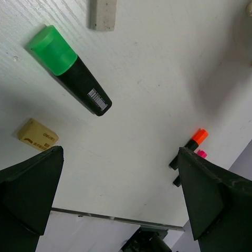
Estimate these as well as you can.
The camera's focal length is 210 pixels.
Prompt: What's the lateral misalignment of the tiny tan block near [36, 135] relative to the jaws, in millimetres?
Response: 81 mm to the left

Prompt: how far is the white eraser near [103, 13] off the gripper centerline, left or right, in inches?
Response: 0.6 in to the left

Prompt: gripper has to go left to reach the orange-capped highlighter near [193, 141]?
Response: no

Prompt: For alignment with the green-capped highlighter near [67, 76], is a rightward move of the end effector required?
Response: no

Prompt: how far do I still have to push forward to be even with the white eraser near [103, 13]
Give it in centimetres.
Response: 11.0 cm

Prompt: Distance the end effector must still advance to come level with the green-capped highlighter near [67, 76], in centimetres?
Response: 7.1 cm

